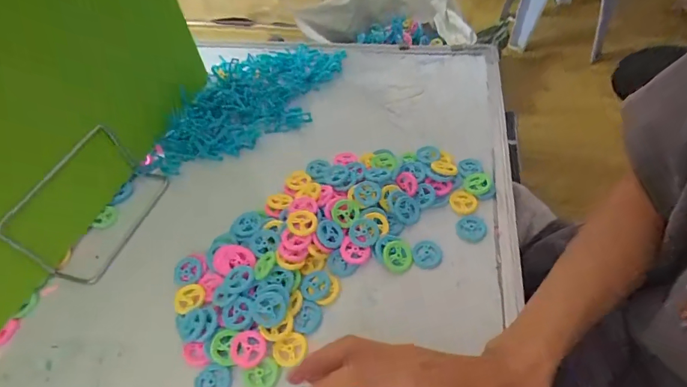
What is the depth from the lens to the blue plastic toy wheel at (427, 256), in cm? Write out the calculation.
Edge pixels: (412, 254), (443, 254)
Real span parallel to the image plane ≈ 3.1 cm
Span in the image = 443 − 412 = 31 px
Focal length ≈ 380 px
Depth = focal length × real span / span in the image = 380 × 3.1 / 31 = 38.0 cm
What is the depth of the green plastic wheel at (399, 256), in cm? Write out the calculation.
Edge pixels: (398, 240), (398, 273)
Real span parallel to the image plane ≈ 3.3 cm
Span in the image = 273 − 240 = 33 px
Depth = focal length × real span / span in the image = 380 × 3.3 / 33 = 38.0 cm
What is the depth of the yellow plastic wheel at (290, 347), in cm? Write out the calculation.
Edge pixels: (272, 349), (308, 349)
Real span parallel to the image plane ≈ 3.1 cm
Span in the image = 308 − 272 = 36 px
Depth = focal length × real span / span in the image = 380 × 3.1 / 36 = 32.7 cm
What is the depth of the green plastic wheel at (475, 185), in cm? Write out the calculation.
Edge pixels: (462, 184), (492, 184)
Real span parallel to the image plane ≈ 3.3 cm
Span in the image = 492 − 462 = 30 px
Depth = focal length × real span / span in the image = 380 × 3.3 / 30 = 41.8 cm
